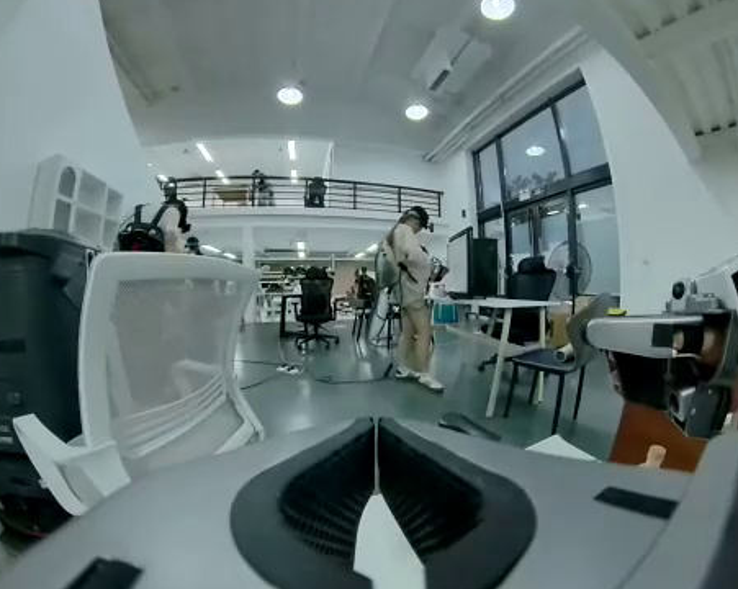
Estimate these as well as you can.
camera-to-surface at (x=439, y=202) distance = 6.4 m
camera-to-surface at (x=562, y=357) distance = 1.1 m
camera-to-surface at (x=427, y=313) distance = 2.0 m
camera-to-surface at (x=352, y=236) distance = 5.9 m
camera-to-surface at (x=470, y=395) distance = 1.8 m
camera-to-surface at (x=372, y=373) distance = 2.4 m
